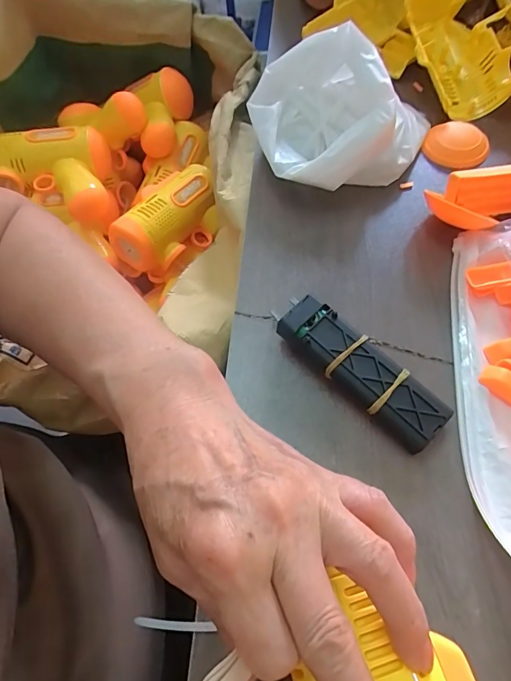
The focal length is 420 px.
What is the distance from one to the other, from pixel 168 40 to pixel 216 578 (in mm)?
567

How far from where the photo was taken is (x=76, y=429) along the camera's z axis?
0.318m

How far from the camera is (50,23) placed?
468mm

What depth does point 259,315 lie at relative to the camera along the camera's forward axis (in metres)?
0.292

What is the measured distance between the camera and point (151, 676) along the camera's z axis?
0.259 metres

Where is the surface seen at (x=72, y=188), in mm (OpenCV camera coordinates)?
(-191, -159, 442)

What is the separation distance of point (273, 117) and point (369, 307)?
171 millimetres

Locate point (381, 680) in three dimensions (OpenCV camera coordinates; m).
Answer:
(0.044, 0.119, 0.149)

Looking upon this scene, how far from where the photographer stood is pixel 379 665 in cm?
15.2

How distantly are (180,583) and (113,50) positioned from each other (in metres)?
0.574

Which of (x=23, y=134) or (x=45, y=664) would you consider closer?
(x=45, y=664)

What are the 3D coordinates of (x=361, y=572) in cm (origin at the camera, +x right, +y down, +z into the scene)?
(3.6, 7.9, 14.5)

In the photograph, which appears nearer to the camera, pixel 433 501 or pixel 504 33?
pixel 433 501

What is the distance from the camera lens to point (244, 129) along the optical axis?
17.55 inches

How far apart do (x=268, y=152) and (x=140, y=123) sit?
0.798ft

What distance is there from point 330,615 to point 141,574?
199 millimetres

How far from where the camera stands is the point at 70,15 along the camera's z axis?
467mm

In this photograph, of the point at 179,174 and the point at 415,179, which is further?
the point at 179,174

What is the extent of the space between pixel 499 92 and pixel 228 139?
246mm

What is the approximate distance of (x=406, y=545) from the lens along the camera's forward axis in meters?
0.166

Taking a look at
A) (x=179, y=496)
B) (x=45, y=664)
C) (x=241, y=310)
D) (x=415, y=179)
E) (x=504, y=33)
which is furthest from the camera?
(x=504, y=33)

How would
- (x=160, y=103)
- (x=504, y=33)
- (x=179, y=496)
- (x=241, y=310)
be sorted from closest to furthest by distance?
(x=179, y=496) < (x=241, y=310) < (x=504, y=33) < (x=160, y=103)

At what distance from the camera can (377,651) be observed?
15.4 centimetres
